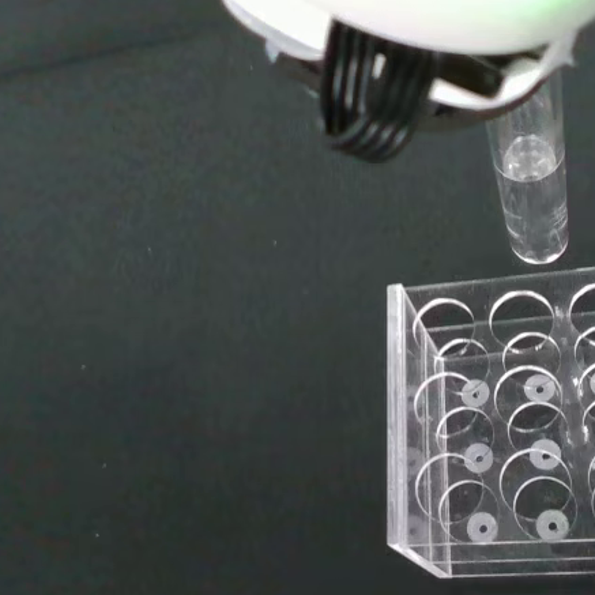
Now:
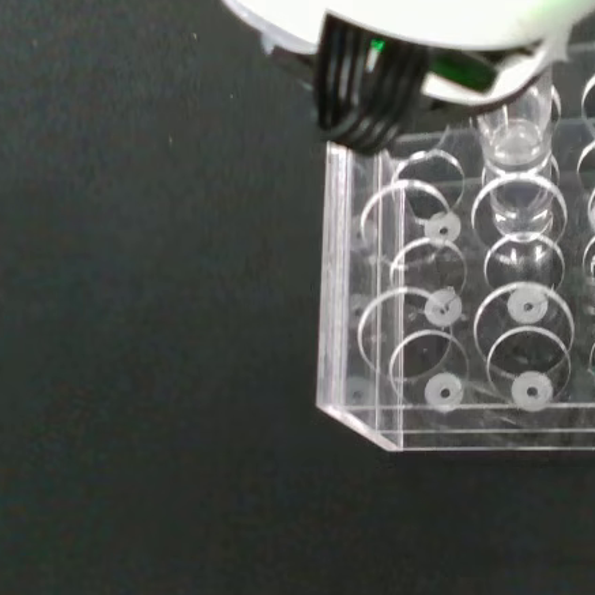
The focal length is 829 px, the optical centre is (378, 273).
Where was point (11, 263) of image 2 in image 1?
[136, 431]
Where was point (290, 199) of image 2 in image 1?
[354, 374]
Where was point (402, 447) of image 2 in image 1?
[451, 574]
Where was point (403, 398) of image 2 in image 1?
[450, 535]
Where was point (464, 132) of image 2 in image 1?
[487, 320]
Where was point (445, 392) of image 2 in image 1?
[483, 528]
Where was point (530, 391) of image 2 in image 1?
[551, 526]
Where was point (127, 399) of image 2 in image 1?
[230, 541]
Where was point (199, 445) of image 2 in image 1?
[289, 578]
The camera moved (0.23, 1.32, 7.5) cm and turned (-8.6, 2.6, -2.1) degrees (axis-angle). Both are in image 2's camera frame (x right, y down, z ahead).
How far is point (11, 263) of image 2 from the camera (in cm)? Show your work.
Same point in image 1: (136, 431)
Lens distortion: small
With the camera's turn undone = (136, 431) rotated by (8.6, -2.6, 2.1) degrees = (96, 296)
Disparity in x = 96 - 11 = 85 px
Pixels from centre = 96 - 378 = -282 px
Depth = (focal length · move right - pixels from centre · move ahead) / disparity = (829 · 0.23 - (-282) · 7.5) / 85 = (190.67 - (-2115)) / 85 = 2305.67 / 85 = 27.1 cm
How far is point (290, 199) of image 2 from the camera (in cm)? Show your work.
Same point in image 1: (354, 374)
Lens distortion: small
With the camera's turn undone = (354, 374) rotated by (8.6, -2.6, 2.1) degrees = (315, 248)
Disparity in y = 248 - 199 = 49 px
Pixels from centre = 248 - 273 = -25 px
Depth = (focal length · move down - pixels from centre · move ahead) / disparity = (829 · 1.32 - (-25) · 7.5) / 49 = (1094.28 - (-187.5)) / 49 = 1281.78 / 49 = 26.2 cm
